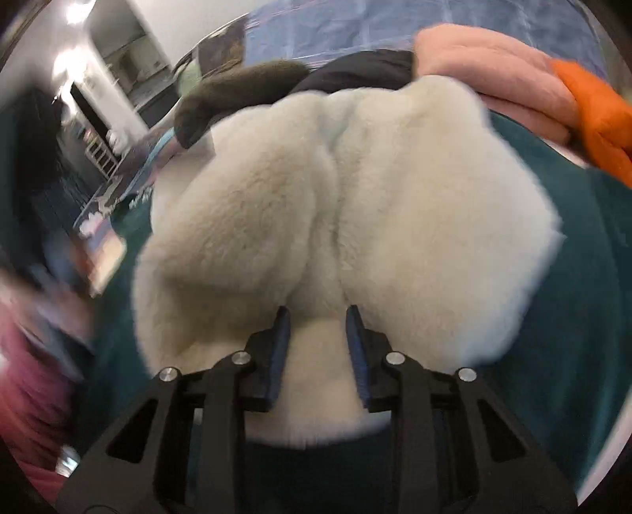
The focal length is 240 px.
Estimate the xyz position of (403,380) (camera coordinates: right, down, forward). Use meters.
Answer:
(0.029, 0.042, 0.069)

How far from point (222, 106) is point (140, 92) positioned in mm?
3527

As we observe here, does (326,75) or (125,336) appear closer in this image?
(125,336)

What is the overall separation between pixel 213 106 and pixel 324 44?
647 millimetres

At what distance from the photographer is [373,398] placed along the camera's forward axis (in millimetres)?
67

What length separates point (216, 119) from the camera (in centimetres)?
32.0

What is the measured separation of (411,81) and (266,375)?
1.042ft

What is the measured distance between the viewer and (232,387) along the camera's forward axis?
2.63 inches

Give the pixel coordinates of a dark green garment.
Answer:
(572, 296)

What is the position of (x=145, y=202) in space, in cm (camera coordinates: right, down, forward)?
(-37.7, -11.5, 43.3)

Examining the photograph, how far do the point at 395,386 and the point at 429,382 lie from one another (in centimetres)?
1.2

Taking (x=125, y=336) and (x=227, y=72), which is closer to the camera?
(x=125, y=336)

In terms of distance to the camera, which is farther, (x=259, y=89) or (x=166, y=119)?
(x=166, y=119)

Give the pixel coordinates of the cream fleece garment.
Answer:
(355, 205)

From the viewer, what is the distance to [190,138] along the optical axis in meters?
0.324

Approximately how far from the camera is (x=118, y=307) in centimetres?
22.8

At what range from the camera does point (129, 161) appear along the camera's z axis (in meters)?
0.675

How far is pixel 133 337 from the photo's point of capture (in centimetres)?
19.0

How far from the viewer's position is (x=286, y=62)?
1.004 feet
